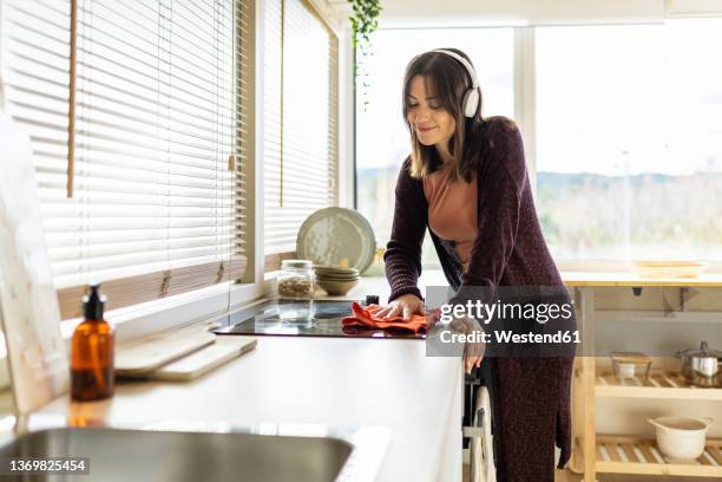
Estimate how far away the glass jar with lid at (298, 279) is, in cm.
219.7
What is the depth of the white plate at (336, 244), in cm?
268.4
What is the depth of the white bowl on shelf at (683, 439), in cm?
295.3
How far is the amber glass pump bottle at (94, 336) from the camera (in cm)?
100.3
